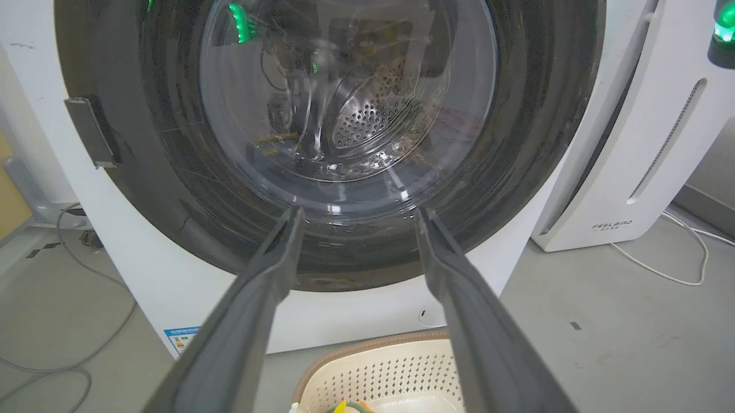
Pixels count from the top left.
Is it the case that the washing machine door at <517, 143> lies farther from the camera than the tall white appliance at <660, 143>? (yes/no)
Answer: No.
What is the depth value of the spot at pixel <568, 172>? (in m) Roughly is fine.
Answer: Around 0.70 meters.
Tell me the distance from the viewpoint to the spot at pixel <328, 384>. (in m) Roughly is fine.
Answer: Around 0.40 meters.
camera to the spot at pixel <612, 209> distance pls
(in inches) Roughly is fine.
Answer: Around 29 inches.
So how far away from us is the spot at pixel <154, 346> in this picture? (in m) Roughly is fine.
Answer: Around 0.54 meters.
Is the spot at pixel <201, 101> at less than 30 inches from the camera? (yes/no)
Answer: Yes.
